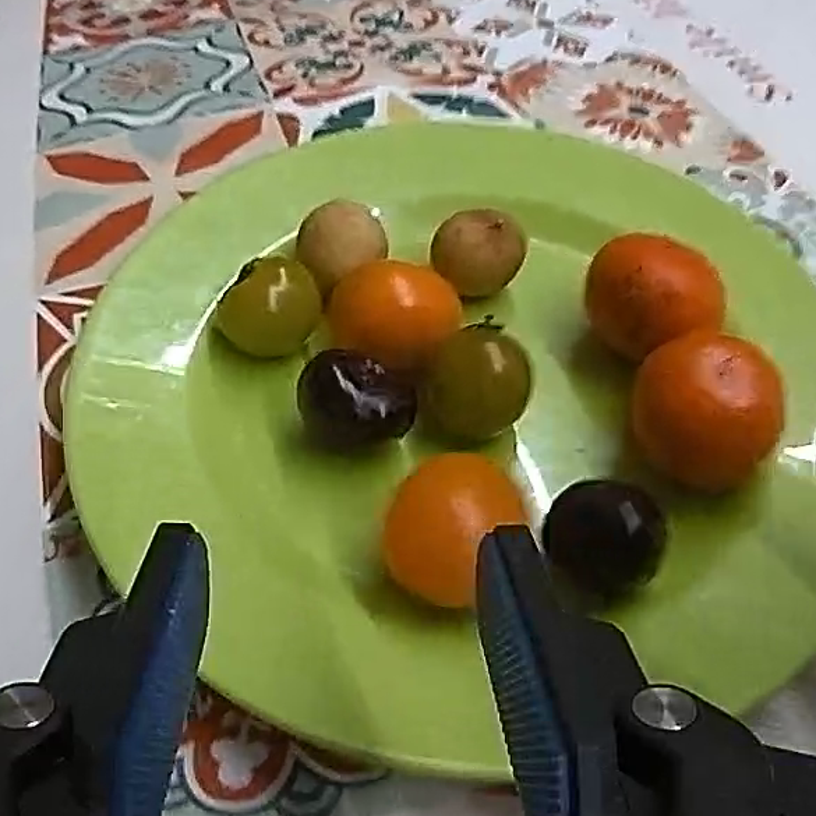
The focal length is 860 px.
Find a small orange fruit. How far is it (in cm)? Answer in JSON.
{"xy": [447, 527], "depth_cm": 17.1}
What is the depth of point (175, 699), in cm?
9.6
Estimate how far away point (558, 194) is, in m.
0.28
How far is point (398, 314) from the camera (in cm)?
22.0
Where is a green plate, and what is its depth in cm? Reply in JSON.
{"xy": [158, 416], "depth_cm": 21.1}
